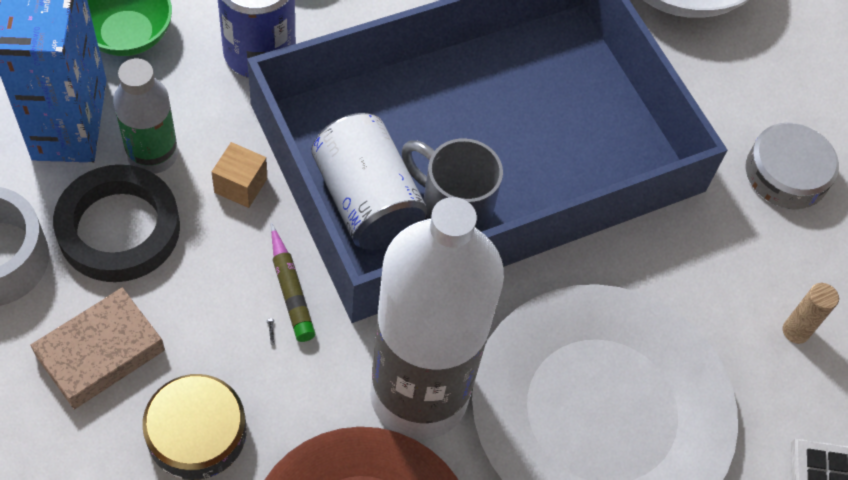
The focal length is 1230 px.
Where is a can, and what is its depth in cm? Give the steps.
Location: (194, 426)
Opposite edges: (146, 443), (243, 410)
Apparent size = √((243 - 146)² + (443 - 410)²) = 102 px
Real size ≈ 8.3 cm
Depth = focal length × real size / apparent size = 1230 × 8.3 / 102 = 100.1 cm
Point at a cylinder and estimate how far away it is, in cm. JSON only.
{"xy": [810, 313], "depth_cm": 109.6}
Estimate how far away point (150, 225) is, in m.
1.154
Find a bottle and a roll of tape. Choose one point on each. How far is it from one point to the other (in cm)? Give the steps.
Bottle: pixel (433, 321), depth ≈ 86.7 cm
Roll of tape: pixel (109, 186), depth ≈ 115.2 cm
Difference in the image plane ≈ 32.0 cm
Depth difference = 115.2 - 86.7 = 28.5 cm
Straight-line distance = √(difference in the image plane² + depth difference²) = √(32.0² + 28.5²) = 42.9 cm
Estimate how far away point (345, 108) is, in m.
1.232
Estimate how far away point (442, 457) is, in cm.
106.5
